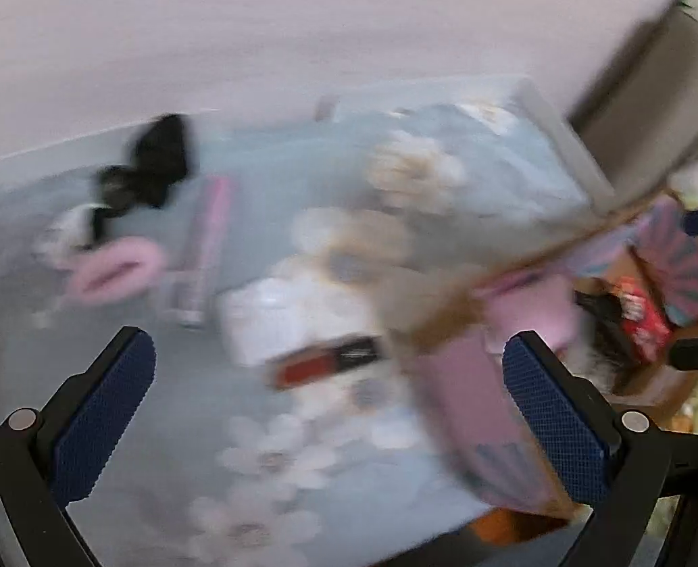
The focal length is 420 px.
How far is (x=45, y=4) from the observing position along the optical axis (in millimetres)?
185

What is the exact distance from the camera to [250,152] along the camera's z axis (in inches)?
15.34

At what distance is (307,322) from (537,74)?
1.553 feet

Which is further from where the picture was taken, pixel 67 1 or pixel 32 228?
pixel 32 228

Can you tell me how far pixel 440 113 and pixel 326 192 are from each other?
0.20 m

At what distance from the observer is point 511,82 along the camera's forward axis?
1.594ft

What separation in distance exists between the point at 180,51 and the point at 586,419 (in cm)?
35.7

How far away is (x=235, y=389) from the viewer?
0.978 feet

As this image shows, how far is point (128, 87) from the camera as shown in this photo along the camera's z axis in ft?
0.97

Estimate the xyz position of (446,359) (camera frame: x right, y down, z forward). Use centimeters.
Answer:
(7.0, 5.5, 28.9)

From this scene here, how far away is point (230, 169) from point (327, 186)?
0.10 m

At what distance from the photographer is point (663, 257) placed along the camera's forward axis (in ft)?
1.31

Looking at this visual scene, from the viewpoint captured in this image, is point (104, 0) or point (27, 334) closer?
point (104, 0)

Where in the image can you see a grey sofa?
(688,71)

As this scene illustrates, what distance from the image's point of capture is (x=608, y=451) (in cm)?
6.4

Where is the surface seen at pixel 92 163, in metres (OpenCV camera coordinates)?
(-0.258, -0.114, 0.348)

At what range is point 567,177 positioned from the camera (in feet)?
1.54
